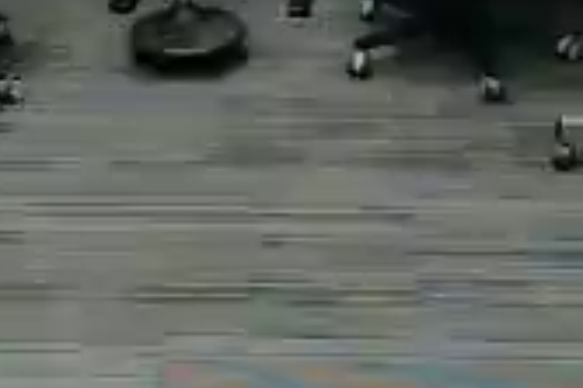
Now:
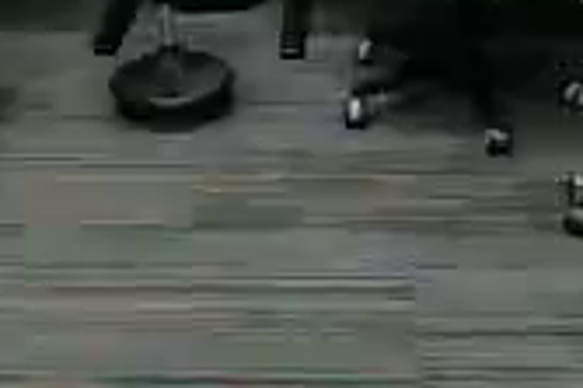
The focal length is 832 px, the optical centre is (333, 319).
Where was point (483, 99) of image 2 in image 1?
[480, 52]
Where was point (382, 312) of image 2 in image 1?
[381, 235]
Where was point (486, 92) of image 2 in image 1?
[484, 46]
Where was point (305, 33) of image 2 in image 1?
out of view
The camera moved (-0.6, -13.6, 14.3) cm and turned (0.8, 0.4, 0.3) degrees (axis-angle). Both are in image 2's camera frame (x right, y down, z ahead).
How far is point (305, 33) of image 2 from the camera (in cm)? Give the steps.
In image 1: out of view, so can't triangulate
Depth ≈ 253.4 cm
